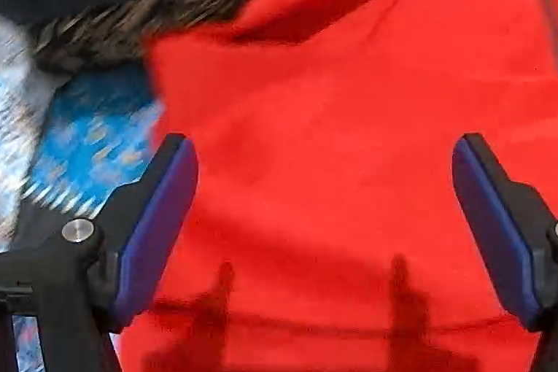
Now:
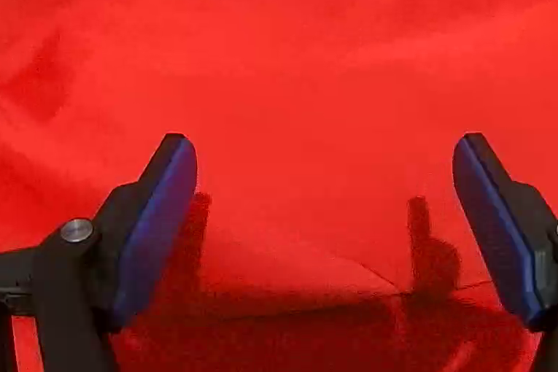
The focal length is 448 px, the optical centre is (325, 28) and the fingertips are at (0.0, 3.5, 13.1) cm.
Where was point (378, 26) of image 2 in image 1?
[502, 113]
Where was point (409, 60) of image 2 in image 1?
[524, 141]
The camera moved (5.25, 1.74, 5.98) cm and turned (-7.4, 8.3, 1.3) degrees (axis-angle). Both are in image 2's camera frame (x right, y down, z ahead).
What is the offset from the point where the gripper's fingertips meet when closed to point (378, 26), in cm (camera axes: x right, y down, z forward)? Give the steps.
Match in image 1: (502, 113)
Lens distortion: too large to triangulate
Depth by eye ≈ 20.8 cm
Right of the camera = (x − centre x) × depth ÷ focal length = (378 − 325) × 20.8 ÷ 448 = 2.5 cm
Down from the camera = (y − centre y) × depth ÷ focal length = (26 − 28) × 20.8 ÷ 448 = -0.1 cm
Offset = (right, down, depth) − fingertips = (2.5, -0.1, 20.8) − (0.0, 3.5, 13.1) = (2.5, -3.6, 7.7) cm
Between the fingers? no
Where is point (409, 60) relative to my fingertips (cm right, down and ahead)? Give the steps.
Match in image 1: (524, 141)
Lens distortion: too large to triangulate
Depth by eye ≈ 19.5 cm
Right of the camera = (x − centre x) × depth ÷ focal length = (409 − 325) × 19.5 ÷ 448 = 3.7 cm
Down from the camera = (y − centre y) × depth ÷ focal length = (60 − 28) × 19.5 ÷ 448 = 1.4 cm
Offset = (right, down, depth) − fingertips = (3.7, 1.4, 19.5) − (0.0, 3.5, 13.1) = (3.7, -2.1, 6.4) cm
Between the fingers? no
